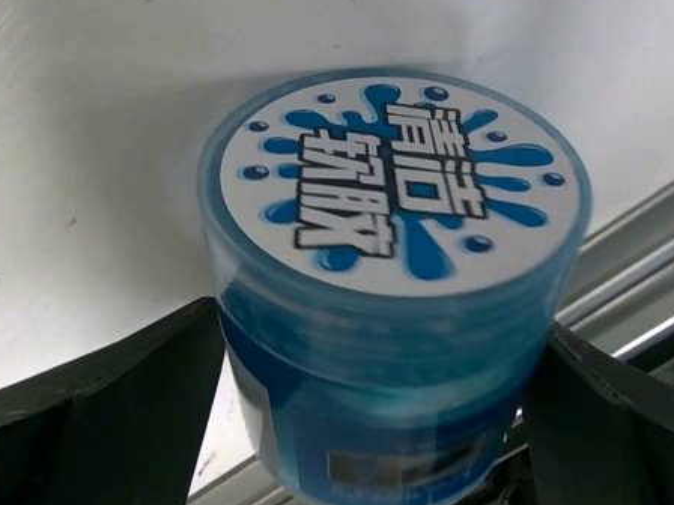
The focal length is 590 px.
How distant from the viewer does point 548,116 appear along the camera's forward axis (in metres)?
0.136

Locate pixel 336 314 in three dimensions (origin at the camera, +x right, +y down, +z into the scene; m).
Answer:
(0.000, 0.009, 0.084)

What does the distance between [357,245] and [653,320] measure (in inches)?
7.06

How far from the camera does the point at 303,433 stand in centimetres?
10.4

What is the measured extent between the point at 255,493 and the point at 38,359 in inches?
5.64

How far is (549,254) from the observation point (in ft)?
0.292

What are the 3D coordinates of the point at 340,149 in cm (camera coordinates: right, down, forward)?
(0.1, -1.8, 10.3)

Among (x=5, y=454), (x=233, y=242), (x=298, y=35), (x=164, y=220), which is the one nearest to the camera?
(x=5, y=454)

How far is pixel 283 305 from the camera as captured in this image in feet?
0.288

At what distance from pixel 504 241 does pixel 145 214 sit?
80 mm

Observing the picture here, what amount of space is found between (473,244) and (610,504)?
1.66 inches

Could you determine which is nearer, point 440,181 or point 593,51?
point 440,181

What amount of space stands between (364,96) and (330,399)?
0.187ft

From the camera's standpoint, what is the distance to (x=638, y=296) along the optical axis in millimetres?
223

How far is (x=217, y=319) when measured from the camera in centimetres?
14.9

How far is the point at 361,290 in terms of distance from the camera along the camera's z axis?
0.273 ft

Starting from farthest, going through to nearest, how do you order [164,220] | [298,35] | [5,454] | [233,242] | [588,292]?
[588,292] → [164,220] → [298,35] → [233,242] → [5,454]

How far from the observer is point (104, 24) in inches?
4.05

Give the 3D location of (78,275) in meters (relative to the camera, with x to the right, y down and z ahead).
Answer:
(-0.059, 0.005, 0.141)

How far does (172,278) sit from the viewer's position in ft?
0.487

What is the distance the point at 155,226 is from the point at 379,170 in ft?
0.198

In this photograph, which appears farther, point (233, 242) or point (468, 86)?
point (468, 86)

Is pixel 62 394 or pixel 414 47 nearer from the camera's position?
pixel 62 394
